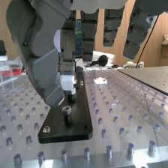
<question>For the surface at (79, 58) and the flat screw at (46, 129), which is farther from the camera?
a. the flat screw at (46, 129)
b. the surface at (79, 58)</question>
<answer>b.</answer>
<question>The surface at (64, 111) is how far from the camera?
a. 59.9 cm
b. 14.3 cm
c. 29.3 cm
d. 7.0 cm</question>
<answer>b.</answer>
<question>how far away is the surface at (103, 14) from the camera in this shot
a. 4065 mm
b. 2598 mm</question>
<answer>b.</answer>
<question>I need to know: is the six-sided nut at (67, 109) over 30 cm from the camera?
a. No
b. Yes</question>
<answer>a.</answer>
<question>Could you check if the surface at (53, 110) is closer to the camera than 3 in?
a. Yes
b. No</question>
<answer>b.</answer>
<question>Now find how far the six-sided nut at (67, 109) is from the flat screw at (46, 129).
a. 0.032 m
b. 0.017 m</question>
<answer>a.</answer>
